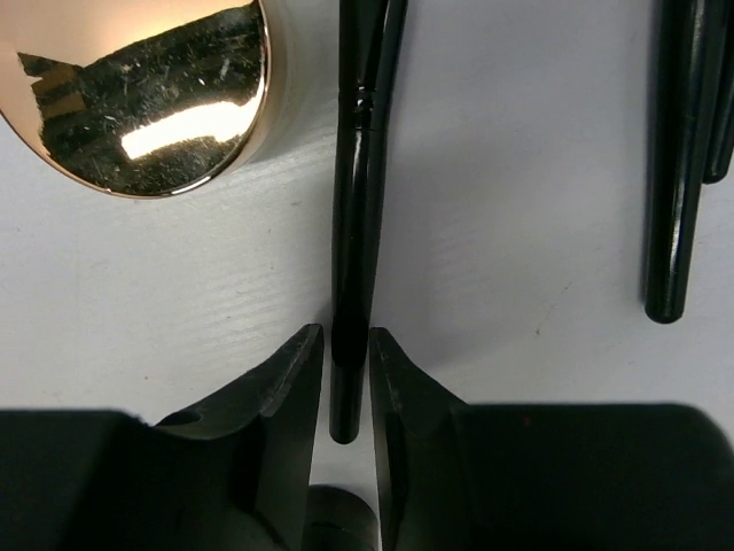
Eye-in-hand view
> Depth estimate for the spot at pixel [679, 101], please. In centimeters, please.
~11.5 centimeters
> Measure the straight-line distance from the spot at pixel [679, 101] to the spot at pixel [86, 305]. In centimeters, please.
~18.6 centimeters
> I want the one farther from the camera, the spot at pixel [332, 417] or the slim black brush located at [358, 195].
The spot at pixel [332, 417]
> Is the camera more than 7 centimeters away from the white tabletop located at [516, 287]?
Yes
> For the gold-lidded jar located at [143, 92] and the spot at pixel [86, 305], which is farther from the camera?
The spot at pixel [86, 305]
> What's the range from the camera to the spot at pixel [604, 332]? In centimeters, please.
~14.9 centimeters
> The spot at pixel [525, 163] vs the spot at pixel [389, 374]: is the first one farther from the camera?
Yes
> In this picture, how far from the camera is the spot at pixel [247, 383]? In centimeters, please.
~9.2 centimeters
